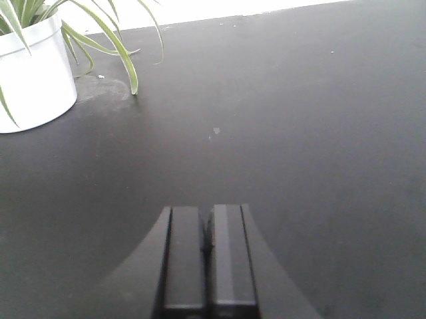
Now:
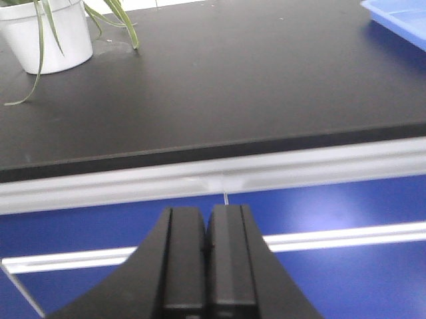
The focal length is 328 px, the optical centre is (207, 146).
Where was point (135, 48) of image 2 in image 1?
[134, 94]
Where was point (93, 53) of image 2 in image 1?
[77, 98]
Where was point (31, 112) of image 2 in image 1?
out of view
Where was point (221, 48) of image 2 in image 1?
[251, 101]
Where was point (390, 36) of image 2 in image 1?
out of view
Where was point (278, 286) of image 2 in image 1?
on the gripper
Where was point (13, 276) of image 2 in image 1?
out of view
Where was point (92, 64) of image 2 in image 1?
[74, 119]
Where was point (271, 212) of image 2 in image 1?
out of view
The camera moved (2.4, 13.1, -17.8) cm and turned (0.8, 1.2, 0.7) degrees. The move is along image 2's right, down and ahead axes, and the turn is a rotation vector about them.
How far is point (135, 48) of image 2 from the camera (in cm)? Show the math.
Same point in image 1: (134, 94)
Lens distortion: small
Without the rotation = (134, 94) rotated by (-0.8, -1.2, -0.7) degrees = (126, 99)
Parallax in y = 99 − 48 = 51 px
Pixels from centre = 99 − 146 = -47 px
Depth = (focal length × move down − pixels from centre × move ahead) ÷ parallax = (328 × 13.1 − (-47) × (-17.8)) ÷ 51 = (4296.8 − 836.6) ÷ 51 = 3460.2 ÷ 51 = 67.8 cm
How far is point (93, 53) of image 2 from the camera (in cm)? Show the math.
Same point in image 1: (77, 98)
Lens distortion: small
Without the rotation = (77, 98) rotated by (-0.8, -1.2, -0.7) degrees = (69, 104)
Parallax in y = 104 − 53 = 51 px
Pixels from centre = 104 − 146 = -42 px
Depth = (focal length × move down − pixels from centre × move ahead) ÷ parallax = (328 × 13.1 − (-42) × (-17.8)) ÷ 51 = (4296.8 − 747.6) ÷ 51 = 3549.2 ÷ 51 = 69.6 cm
